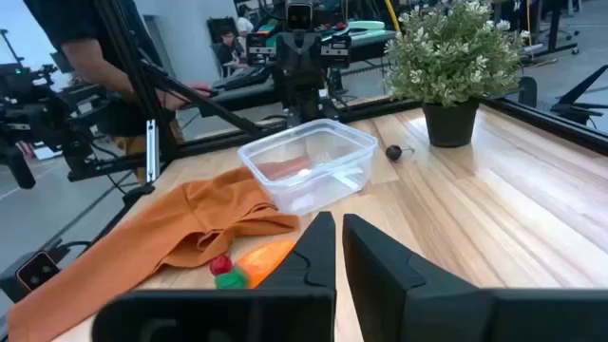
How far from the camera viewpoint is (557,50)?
3.856m

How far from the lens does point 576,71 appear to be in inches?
124.02

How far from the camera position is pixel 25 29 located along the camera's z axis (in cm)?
352.3

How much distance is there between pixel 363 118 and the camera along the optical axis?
73.1 centimetres

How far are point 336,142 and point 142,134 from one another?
572 mm

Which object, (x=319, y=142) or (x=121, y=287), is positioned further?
(x=319, y=142)

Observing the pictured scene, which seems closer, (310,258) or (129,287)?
(310,258)

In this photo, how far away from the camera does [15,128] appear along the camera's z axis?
631 millimetres

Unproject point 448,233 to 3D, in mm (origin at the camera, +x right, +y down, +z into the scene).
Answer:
(159, 64, 331)

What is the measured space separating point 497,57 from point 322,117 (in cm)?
37.9

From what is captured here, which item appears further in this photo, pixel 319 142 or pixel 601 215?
pixel 319 142

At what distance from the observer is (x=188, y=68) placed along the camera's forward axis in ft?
13.846

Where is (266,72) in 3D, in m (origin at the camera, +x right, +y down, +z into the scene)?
(-0.124, -0.362, 1.107)

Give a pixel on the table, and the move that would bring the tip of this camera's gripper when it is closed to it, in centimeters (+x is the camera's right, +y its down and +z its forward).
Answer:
[456, 209], offset (17.3, 2.4, 25.5)

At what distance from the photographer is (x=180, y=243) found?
15.37 inches

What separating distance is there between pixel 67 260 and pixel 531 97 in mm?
838

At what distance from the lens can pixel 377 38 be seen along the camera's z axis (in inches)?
37.58

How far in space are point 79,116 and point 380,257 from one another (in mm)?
859
